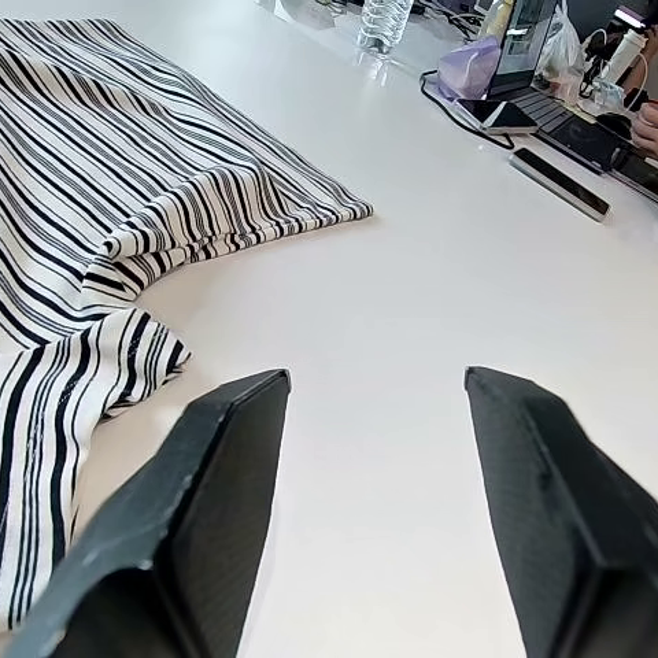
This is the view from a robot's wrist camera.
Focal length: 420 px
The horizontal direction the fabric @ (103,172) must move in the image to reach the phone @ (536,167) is right.
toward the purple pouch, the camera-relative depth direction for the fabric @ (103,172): farther
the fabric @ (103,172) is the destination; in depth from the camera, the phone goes closer
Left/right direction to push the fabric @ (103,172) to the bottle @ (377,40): right.
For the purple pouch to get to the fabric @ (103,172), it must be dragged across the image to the left.
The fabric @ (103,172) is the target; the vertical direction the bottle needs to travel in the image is down.
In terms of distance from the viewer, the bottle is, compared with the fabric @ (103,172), farther.
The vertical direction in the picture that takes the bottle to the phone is down.
